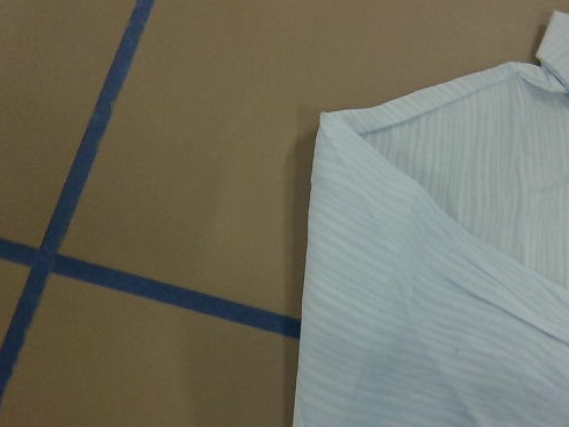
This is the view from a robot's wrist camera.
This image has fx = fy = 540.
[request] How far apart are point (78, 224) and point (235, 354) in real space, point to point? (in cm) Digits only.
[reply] 10.7
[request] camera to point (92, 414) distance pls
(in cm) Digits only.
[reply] 26.1
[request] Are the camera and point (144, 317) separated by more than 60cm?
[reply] no
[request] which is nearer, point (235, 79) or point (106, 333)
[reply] point (106, 333)
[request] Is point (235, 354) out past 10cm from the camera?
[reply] yes
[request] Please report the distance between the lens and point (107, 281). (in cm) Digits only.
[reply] 28.1
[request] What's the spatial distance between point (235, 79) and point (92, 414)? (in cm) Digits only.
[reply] 19.8
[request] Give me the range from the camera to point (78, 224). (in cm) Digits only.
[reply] 28.7
